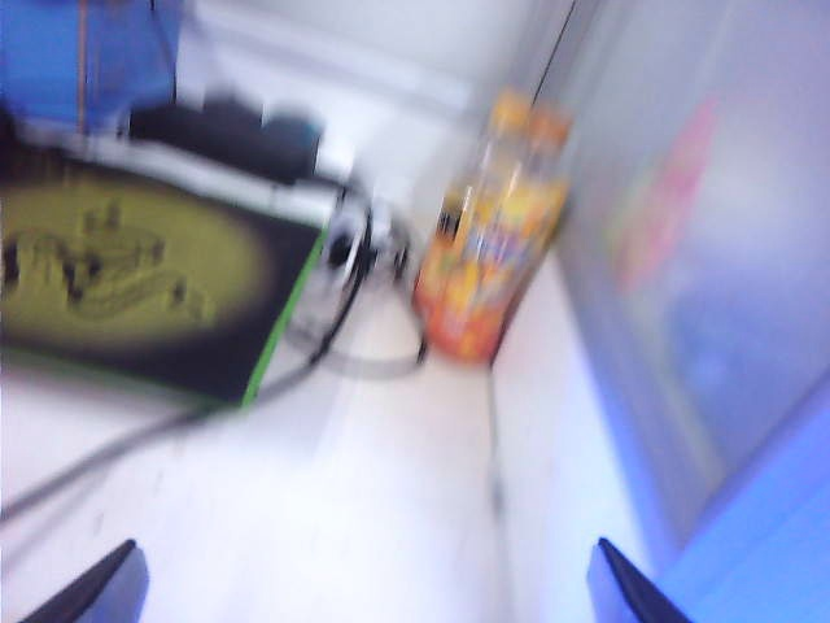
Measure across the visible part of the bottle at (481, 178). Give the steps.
Actual size ≈ 20.7 cm
Edge pixels: (414, 298), (526, 99)
Size in the image = √((526 − 414)² + (298 − 99)²) = 228 px
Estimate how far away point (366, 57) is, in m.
0.679
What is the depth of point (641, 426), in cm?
26.9
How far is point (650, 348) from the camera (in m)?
0.298
